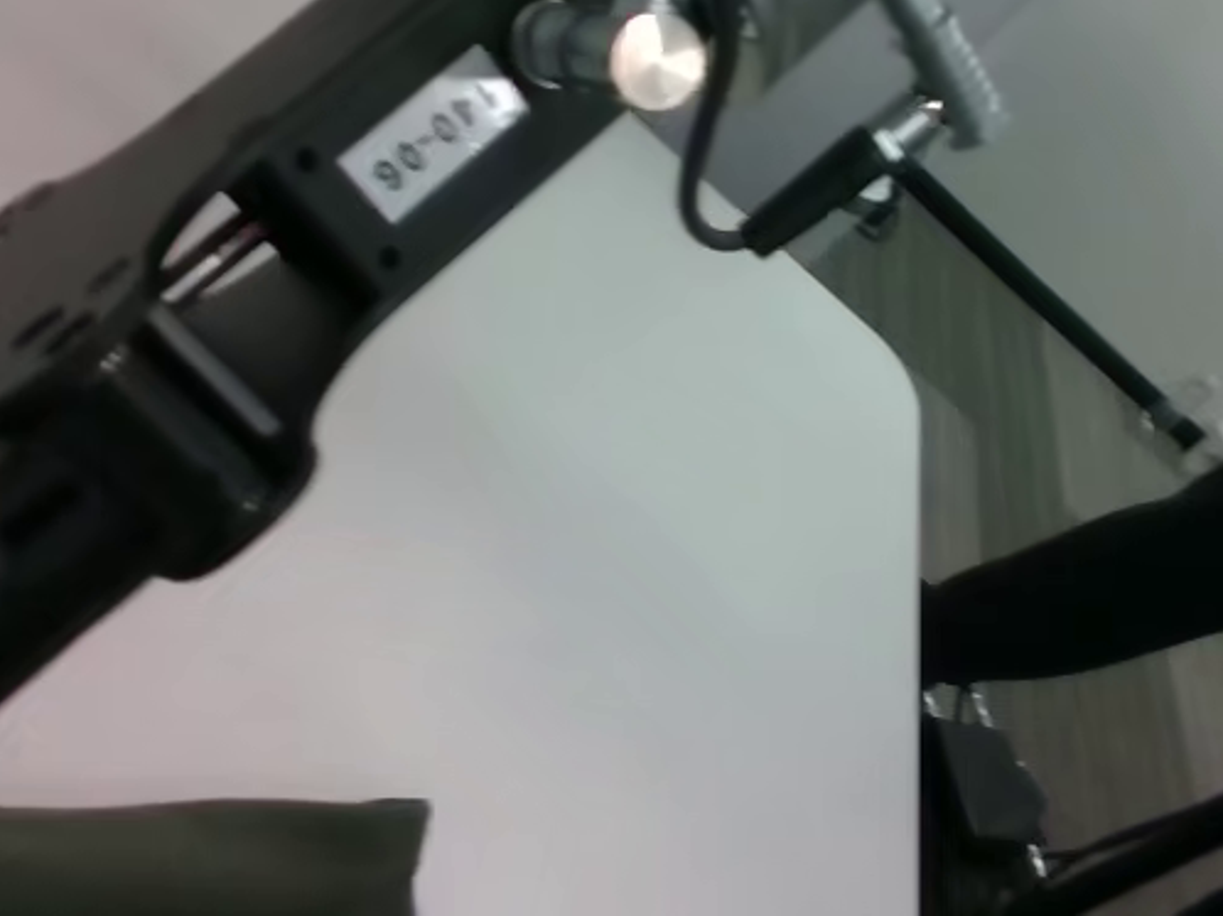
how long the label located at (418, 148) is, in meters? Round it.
Looks like 0.02m.
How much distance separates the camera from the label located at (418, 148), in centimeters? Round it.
16cm or so.
